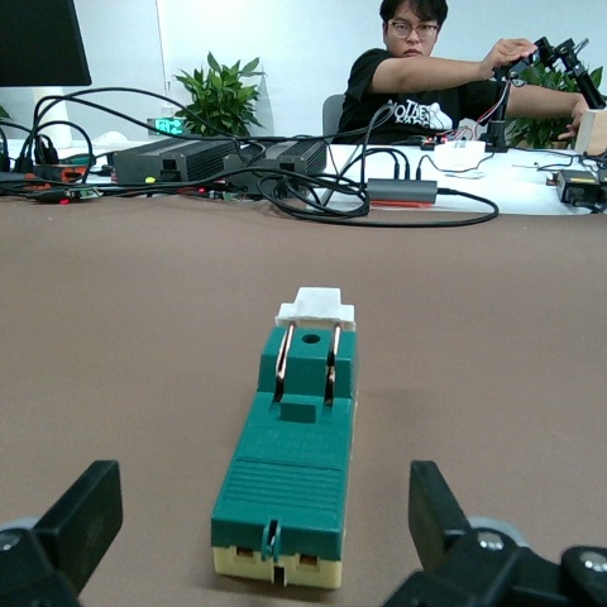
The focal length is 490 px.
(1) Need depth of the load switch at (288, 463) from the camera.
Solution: About 17.9 cm.
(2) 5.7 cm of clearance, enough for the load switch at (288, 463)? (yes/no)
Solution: Yes.
